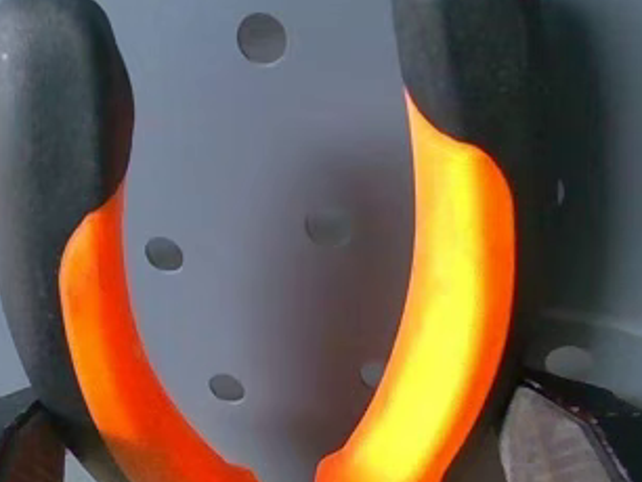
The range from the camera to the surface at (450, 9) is 7.6 centimetres.
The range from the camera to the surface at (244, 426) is 13.7 centimetres.
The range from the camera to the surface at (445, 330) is 8.4 centimetres.
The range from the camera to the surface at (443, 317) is 8.4 centimetres.
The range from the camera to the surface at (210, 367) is 13.2 centimetres.
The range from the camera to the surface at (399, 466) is 8.9 centimetres.
